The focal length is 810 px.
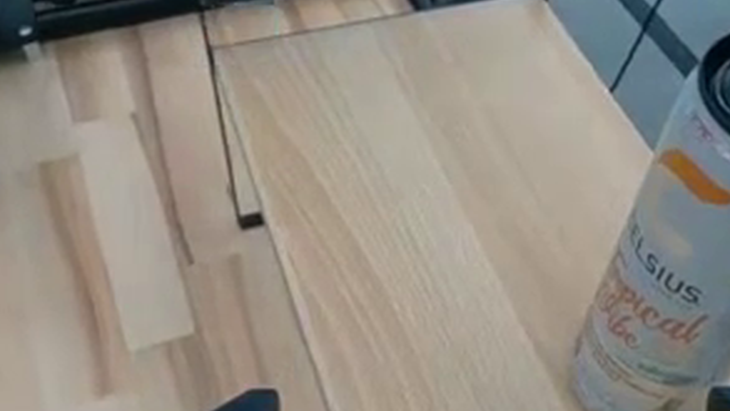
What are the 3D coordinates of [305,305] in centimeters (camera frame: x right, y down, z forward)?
(-2.5, 4.3, 34.8)

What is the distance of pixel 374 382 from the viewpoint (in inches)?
12.71

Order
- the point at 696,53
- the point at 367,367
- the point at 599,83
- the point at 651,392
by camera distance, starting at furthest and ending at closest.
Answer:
the point at 696,53, the point at 599,83, the point at 367,367, the point at 651,392

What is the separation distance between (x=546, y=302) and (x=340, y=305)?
9.0 cm

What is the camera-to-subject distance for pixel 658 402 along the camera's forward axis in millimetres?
285

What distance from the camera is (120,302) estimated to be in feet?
1.708

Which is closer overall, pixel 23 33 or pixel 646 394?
pixel 646 394

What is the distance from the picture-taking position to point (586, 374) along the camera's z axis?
306 millimetres

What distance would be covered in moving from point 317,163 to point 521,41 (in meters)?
0.147

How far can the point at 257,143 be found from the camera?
16.07 inches

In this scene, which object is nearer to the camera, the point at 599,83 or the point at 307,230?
the point at 307,230

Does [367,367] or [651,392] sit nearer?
[651,392]

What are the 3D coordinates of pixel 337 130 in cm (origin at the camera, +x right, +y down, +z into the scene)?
(-1.3, -3.7, 41.4)

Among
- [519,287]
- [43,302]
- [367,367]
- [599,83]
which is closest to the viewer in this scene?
[367,367]

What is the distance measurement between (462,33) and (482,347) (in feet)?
0.670

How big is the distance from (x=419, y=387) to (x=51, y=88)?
44.6 cm

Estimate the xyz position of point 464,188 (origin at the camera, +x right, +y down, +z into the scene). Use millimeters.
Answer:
(48, -8, 391)

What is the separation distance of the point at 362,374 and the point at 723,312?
146mm

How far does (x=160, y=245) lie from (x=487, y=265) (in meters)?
0.267

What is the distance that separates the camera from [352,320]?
1.124ft

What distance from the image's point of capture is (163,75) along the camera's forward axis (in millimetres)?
658

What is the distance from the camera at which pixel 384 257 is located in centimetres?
36.3

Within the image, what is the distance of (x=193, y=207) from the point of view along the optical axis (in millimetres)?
571
